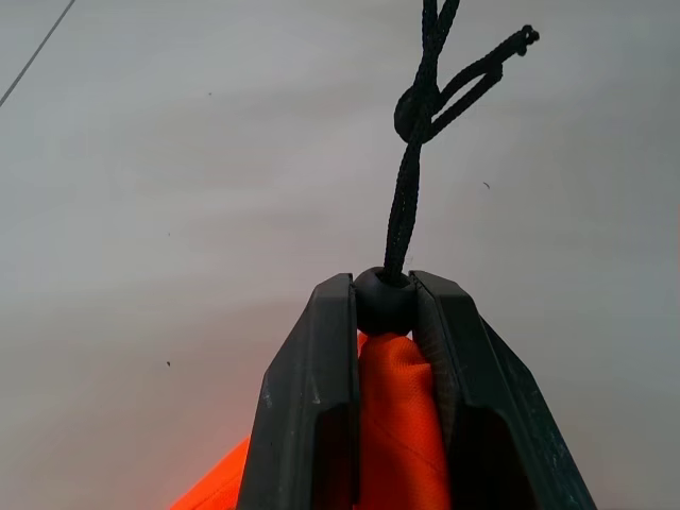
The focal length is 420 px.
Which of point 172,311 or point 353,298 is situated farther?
point 172,311

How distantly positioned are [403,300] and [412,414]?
2.7 centimetres

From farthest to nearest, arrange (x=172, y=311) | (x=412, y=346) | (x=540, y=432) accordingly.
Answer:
(x=172, y=311) → (x=412, y=346) → (x=540, y=432)

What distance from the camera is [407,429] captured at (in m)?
0.07

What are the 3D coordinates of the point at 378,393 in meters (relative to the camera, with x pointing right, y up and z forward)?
(0.007, -0.024, 0.075)

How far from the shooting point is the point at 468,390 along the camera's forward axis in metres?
0.06

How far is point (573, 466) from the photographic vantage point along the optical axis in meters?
0.06

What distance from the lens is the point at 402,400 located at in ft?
0.24

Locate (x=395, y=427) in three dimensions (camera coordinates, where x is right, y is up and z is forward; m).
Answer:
(0.009, -0.028, 0.069)

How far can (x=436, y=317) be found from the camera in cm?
7.8

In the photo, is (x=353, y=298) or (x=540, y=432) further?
(x=353, y=298)

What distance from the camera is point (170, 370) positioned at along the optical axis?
122 millimetres

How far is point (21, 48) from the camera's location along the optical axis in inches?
8.16

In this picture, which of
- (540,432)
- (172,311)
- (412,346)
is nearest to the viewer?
(540,432)

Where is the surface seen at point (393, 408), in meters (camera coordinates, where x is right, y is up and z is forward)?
(0.009, -0.026, 0.071)

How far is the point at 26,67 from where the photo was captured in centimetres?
19.9

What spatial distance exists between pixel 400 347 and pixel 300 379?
0.03 m

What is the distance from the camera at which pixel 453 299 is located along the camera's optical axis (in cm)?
8.0

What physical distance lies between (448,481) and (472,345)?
0.84 inches

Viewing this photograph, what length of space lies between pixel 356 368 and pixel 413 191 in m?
0.04
